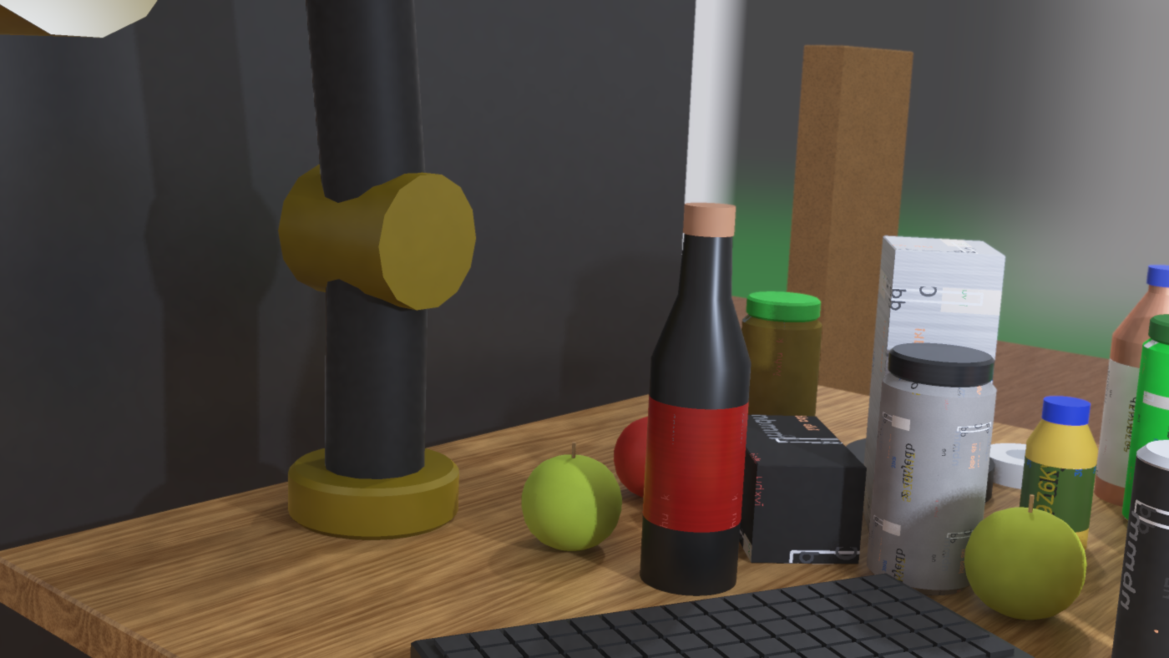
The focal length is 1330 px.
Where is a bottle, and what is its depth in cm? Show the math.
Location: (1062, 463)
Endpoints: (1024, 467), (1094, 475)
Apparent size = √((1094 − 1024)² + (475 − 467)²) = 70 px
True size ≈ 4.5 cm
Distance = focal length × true size ÷ apparent size = 1330 × 4.5 ÷ 70 = 85.5 cm
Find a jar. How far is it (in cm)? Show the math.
Location: (930, 463)
Endpoints: (875, 463), (987, 474)
Apparent size = √((987 − 875)² + (474 − 463)²) = 113 px
True size ≈ 6.6 cm
Distance = focal length × true size ÷ apparent size = 1330 × 6.6 ÷ 113 = 77.7 cm
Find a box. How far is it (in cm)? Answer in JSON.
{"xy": [800, 493], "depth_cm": 84.8}
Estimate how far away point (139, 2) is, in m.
0.481
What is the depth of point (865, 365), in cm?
422.0
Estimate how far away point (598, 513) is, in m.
0.838
